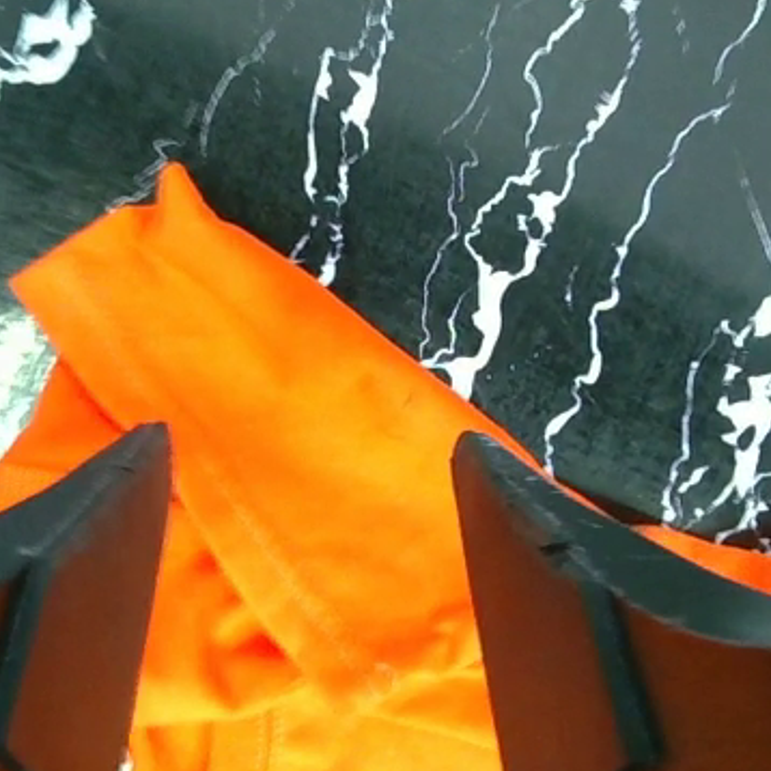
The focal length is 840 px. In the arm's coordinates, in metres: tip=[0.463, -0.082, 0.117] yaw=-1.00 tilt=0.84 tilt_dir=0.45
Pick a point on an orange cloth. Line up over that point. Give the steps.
Orange cloth: at (272, 606)
Going straight down, the gripper lands at: (273, 406)
Error right in the image ~ 0.000 m
Error up in the image ~ -0.052 m
Image right, in the arm's axes = (cos(yaw), sin(yaw)) = (cos(-1.00), sin(-1.00)) = (0.540, -0.841)
Image up, in the arm's axes = (-sin(yaw), cos(yaw)) = (0.841, 0.540)
Move = error right * image right + error up * image up = 0.000 * (0.540, -0.841) + (-0.052) * (0.841, 0.540) = (-0.044, -0.028) m
New position = tip + move = (0.463, -0.082) + (-0.044, -0.028) = (0.419, -0.110) m
Length of the move = sqrt((-0.044)**2 + (-0.028)**2) = 0.052 m
Lined up before the move (within 0.02 m)? 0.052 >= 0.02, so no
